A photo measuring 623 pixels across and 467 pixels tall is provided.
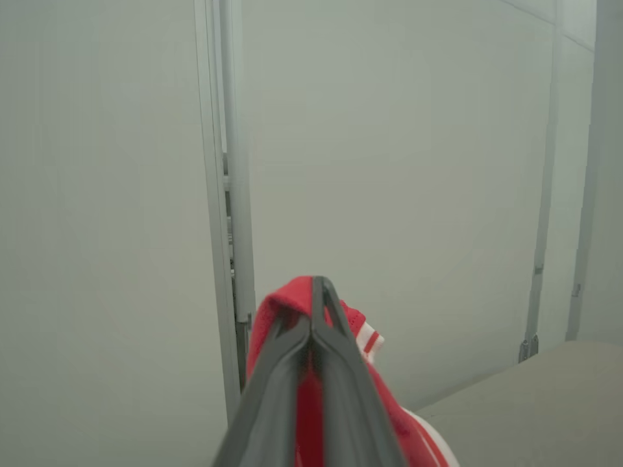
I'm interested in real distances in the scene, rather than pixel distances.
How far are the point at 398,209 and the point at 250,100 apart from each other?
0.393 meters

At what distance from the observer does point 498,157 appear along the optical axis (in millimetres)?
851

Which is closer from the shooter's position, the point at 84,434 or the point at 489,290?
the point at 84,434

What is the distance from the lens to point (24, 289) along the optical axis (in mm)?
433

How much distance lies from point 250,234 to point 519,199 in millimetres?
784

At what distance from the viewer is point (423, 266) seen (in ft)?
2.620

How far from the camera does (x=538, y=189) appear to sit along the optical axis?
0.957 metres

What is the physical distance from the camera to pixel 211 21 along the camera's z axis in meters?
0.492

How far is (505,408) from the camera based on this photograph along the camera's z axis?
1.448ft

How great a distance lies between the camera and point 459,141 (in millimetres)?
776

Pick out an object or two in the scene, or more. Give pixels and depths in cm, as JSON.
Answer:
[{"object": "seat", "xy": [605, 402], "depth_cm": 44.0}]

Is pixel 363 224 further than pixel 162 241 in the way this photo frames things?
Yes

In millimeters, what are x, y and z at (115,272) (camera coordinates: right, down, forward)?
(-305, 62, 489)

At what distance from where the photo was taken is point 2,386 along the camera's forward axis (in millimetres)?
436

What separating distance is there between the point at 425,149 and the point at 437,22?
0.268 meters

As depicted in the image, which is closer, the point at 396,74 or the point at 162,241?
the point at 162,241

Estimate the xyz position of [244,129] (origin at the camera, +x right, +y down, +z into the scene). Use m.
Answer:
(-0.114, -0.177, 0.547)

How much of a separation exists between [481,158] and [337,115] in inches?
16.99
